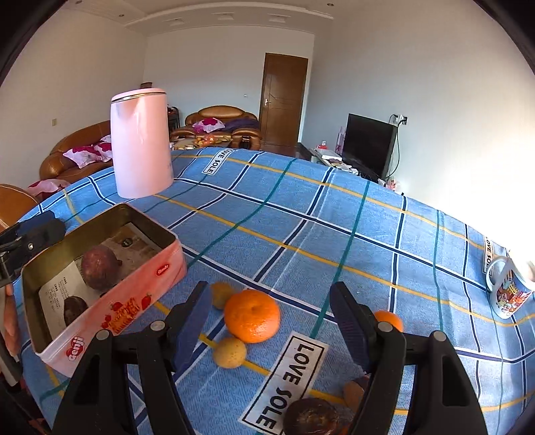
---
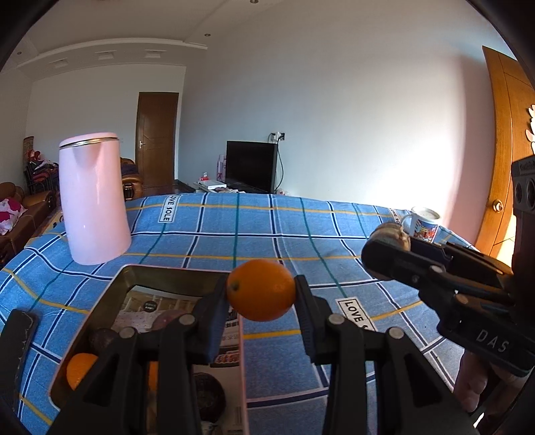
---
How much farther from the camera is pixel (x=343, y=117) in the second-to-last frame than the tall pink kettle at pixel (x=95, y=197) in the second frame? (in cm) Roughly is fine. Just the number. 198
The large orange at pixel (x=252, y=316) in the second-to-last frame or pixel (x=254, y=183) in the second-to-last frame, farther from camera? pixel (x=254, y=183) in the second-to-last frame
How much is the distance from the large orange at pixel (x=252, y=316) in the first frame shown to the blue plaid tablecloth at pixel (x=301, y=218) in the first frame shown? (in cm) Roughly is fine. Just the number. 21
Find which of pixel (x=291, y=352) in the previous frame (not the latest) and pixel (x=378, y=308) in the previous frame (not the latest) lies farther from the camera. pixel (x=378, y=308) in the previous frame (not the latest)
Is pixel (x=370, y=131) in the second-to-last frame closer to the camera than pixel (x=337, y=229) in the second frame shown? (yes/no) no
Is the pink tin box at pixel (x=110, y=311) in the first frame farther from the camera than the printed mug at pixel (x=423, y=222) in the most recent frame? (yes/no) no
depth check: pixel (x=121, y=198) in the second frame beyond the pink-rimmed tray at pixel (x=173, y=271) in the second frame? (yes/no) yes
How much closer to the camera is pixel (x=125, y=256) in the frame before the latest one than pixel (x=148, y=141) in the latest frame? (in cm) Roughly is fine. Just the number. 324
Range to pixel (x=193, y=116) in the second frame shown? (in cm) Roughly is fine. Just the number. 312
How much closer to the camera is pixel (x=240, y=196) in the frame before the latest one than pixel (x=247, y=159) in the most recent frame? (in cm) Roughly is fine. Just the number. 151
